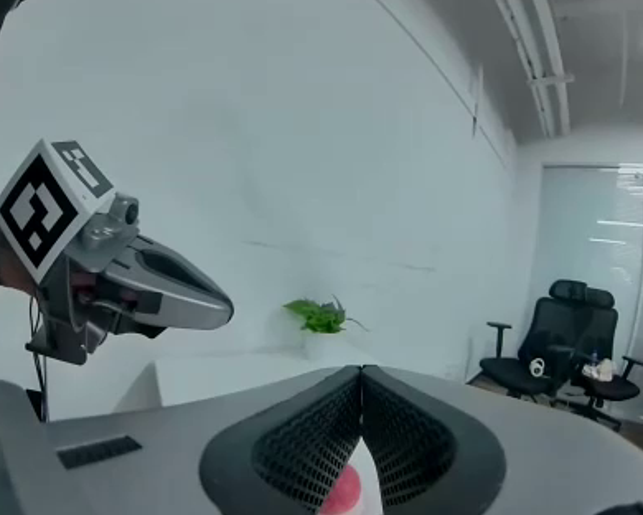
Q1. Which is farther from the spot the photo was taken from, point (431, 339) or point (510, 157)? Reply in plain English.
A1. That would be point (510, 157).

Q2. Which is farther from the spot the photo was taken from, point (556, 342) or point (210, 268)? Reply in plain English.
A2. That would be point (556, 342).

Q3. Which is farther from the spot the photo was taken from, point (434, 329) or point (299, 149)? Reply in plain English.
A3. That would be point (434, 329).

